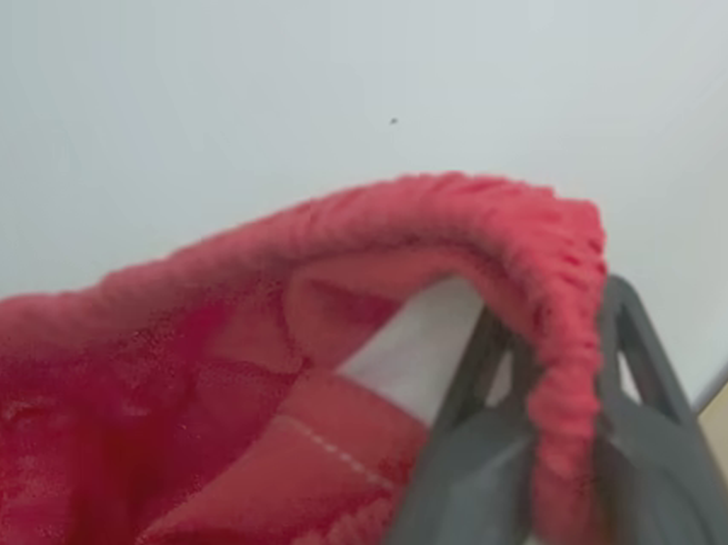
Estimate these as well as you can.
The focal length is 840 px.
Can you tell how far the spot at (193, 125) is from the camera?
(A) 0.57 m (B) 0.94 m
(A) 0.57 m

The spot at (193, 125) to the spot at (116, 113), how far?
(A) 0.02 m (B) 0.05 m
(B) 0.05 m

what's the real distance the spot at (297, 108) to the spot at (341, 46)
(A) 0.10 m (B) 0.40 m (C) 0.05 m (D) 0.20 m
(C) 0.05 m

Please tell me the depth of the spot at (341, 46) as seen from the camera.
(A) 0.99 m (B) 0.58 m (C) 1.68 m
(B) 0.58 m

